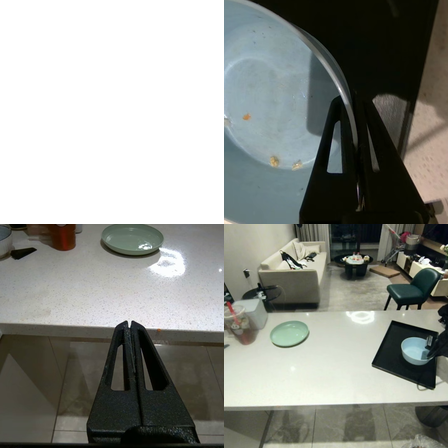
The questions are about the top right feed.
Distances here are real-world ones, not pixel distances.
Query: Any idea how far the point at (425,34) is from the point at (433,18)?
Result: 1.2 centimeters
Query: Quick one: depth of the point at (336,2)?
Result: 18.2 centimeters
Query: How much distance separates the camera from the point at (327,10)?
Result: 18.6 centimeters
Query: How far is it from the point at (268,1) over to the point at (397,113)?
Result: 14.6 centimeters
Query: Which lies at the greater depth: the point at (433,18) or the point at (397,113)?
Result: the point at (397,113)
